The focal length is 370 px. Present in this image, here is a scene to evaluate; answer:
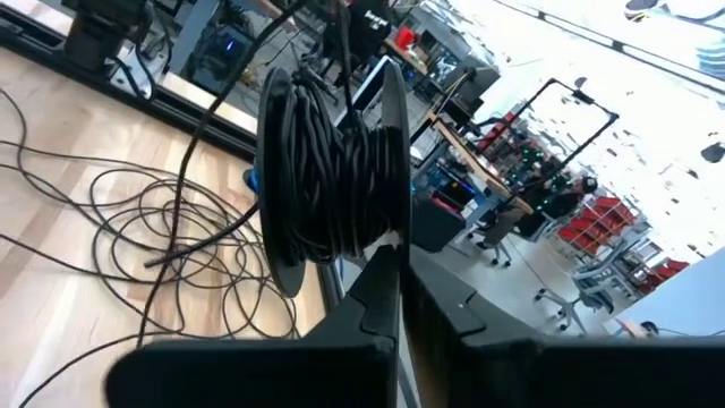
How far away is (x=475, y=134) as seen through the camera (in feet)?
12.004

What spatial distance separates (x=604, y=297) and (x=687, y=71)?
7.016ft

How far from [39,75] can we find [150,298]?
34.1 centimetres

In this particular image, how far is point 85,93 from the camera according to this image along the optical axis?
1.576 ft

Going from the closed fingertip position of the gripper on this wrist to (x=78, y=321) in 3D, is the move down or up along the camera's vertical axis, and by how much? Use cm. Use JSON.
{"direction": "down", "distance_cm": 7.5}

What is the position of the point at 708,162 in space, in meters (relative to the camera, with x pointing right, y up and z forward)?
(3.652, 0.404, 3.801)

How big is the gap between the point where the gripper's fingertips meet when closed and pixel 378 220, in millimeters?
14

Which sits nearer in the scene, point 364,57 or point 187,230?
point 187,230

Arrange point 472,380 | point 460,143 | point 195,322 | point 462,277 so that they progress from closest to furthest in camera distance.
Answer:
point 472,380, point 195,322, point 462,277, point 460,143

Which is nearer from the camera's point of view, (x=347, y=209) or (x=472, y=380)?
(x=472, y=380)

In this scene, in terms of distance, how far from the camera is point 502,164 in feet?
11.515

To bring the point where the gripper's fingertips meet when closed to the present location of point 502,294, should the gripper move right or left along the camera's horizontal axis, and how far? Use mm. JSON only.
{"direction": "right", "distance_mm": 1286}

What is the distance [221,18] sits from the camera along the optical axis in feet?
6.650

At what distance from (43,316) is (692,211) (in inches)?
206.22

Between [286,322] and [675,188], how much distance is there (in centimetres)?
500.7

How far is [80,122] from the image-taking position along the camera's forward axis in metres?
0.436

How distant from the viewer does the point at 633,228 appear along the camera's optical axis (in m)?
4.141

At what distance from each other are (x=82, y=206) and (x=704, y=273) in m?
4.872

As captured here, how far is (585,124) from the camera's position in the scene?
10.959ft

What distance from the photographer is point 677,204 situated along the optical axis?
394.7 cm

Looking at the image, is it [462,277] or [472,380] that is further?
[462,277]

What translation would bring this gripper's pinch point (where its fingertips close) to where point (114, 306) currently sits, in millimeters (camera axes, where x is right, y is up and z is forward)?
(-220, -71, 198)

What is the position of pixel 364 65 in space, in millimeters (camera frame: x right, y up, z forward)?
(29, 1342, 3598)

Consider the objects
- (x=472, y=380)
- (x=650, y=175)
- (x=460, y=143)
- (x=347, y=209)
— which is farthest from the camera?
(x=650, y=175)

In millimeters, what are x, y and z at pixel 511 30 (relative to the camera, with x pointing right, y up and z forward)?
(1783, 2031, 4303)

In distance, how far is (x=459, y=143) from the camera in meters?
3.268

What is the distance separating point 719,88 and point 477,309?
4070 mm
